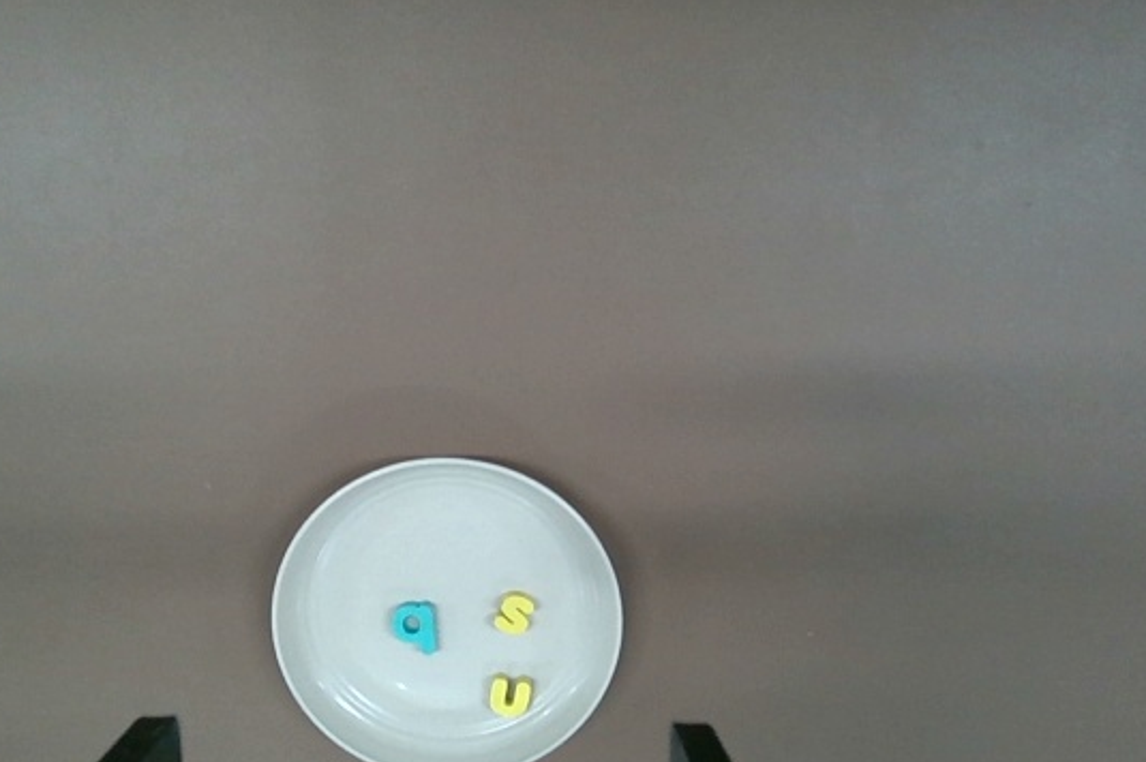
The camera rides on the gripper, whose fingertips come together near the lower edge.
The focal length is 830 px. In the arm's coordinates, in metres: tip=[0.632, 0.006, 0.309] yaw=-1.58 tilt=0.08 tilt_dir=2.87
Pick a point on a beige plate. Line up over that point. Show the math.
Beige plate: at (348, 677)
Spot straight below the gripper: (474, 439)
Offset right in the image: about -0.078 m
Offset up in the image: about -0.143 m
Image right, in the arm's axes = (cos(yaw), sin(yaw)) = (cos(-1.58), sin(-1.58)) = (-0.009, -1.000)
Image up, in the arm's axes = (-sin(yaw), cos(yaw)) = (1.000, -0.009)
Move = offset right * image right + offset up * image up = -0.078 * (-0.009, -1.000) + (-0.143) * (1.000, -0.009) = (-0.142, 0.079) m
New position = tip + move = (0.632, 0.006) + (-0.142, 0.079) = (0.490, 0.085) m
Distance to move = sqrt((-0.142)^2 + 0.079^2) = 0.162 m
Lined up to begin with (within 0.02 m)? 0.162 >= 0.02, so no
